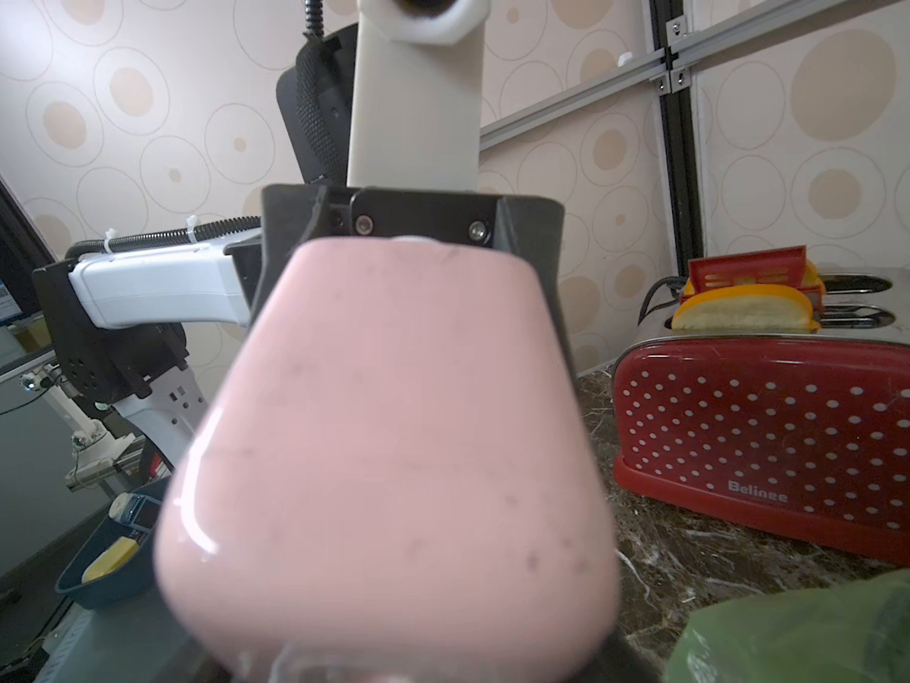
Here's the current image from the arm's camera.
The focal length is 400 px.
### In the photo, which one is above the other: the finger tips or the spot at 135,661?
In the photo, the finger tips are above the spot at 135,661.

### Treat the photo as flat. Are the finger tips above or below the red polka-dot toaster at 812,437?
The finger tips appear below the red polka-dot toaster at 812,437 in the photo.

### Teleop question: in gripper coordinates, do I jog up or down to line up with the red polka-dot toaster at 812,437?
Shift down.

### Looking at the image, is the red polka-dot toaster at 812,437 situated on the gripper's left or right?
Easy: right.

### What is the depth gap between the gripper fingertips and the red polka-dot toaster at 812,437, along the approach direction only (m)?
0.212 m along the approach axis.

